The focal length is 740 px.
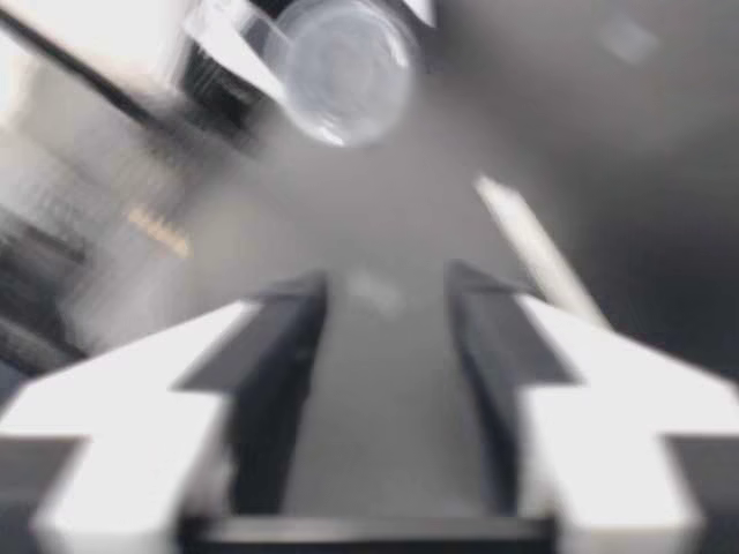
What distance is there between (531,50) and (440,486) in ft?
0.93

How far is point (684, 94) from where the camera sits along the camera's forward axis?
37.0 centimetres

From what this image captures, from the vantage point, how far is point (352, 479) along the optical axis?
43.9 cm

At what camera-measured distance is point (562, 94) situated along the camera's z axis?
43.7 centimetres

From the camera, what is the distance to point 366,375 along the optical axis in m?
0.47

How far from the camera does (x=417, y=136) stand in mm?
537

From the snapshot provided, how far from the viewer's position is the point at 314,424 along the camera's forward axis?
49.0 cm

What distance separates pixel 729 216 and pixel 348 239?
283 millimetres

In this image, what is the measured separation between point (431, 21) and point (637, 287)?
34.5 cm

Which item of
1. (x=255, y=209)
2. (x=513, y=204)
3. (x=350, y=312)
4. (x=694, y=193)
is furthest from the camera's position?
(x=255, y=209)

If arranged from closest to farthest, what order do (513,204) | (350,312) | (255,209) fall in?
(513,204) < (350,312) < (255,209)

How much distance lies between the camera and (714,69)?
0.36 meters

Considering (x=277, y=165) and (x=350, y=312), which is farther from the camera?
(x=277, y=165)

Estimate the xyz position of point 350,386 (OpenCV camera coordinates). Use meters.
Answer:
(-0.010, 0.064, 0.478)

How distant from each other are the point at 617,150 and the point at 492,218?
83 mm

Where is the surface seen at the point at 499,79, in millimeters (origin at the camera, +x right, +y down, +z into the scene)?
(89, -140, 492)

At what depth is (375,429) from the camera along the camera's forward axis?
0.44m

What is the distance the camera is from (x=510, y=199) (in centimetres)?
43.2

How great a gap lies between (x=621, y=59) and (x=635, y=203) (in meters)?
0.10

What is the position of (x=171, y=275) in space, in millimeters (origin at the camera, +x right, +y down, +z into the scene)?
(-206, -13, 780)

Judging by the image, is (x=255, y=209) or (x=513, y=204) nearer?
(x=513, y=204)

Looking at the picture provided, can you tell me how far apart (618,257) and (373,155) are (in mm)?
260

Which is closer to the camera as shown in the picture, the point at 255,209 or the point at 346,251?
the point at 346,251
